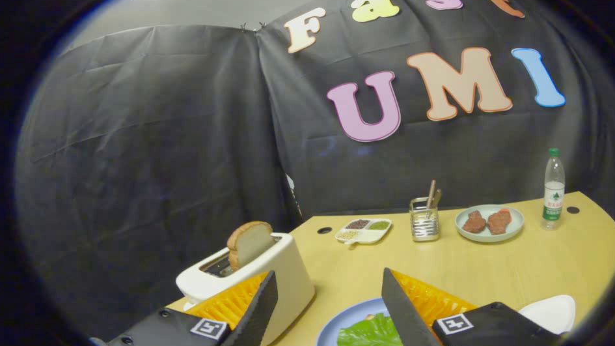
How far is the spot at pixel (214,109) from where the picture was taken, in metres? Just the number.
0.889

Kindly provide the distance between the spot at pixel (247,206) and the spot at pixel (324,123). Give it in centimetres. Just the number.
56.8

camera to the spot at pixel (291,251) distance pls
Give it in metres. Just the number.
0.336

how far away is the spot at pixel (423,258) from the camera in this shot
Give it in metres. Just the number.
0.406

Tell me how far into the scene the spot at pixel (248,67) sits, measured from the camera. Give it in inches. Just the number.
42.1

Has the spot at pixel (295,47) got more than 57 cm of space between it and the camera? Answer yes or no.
Yes

